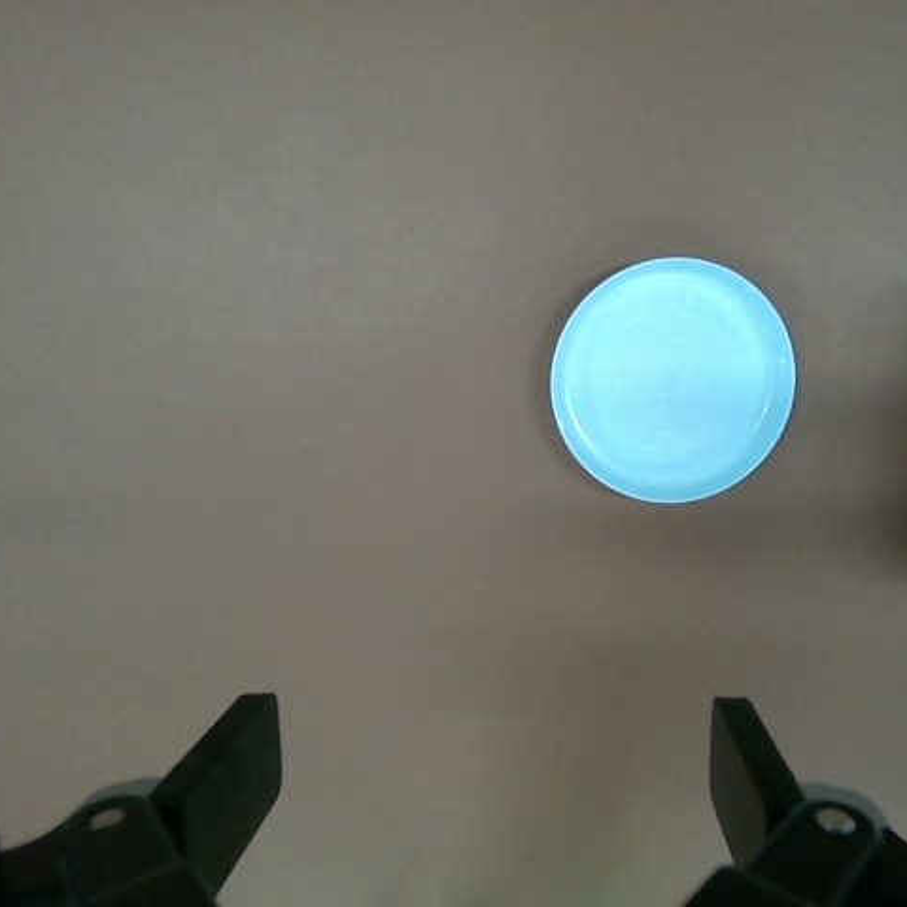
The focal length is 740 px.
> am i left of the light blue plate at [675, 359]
Yep
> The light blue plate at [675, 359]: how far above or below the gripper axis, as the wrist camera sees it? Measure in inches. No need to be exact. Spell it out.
Up: four inches
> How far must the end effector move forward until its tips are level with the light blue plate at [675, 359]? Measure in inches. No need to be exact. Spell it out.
Sixteen inches
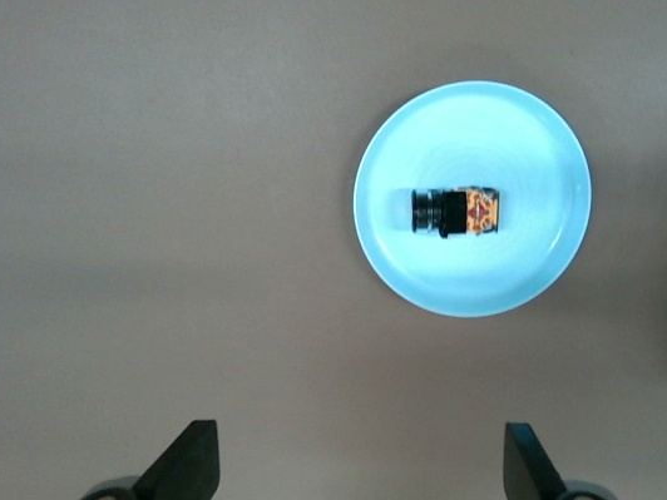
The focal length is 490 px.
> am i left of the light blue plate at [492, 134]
Yep
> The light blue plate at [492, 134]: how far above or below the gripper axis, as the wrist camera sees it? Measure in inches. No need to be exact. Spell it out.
Up: six inches
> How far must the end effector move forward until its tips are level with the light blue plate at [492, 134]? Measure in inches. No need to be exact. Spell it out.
Nine inches
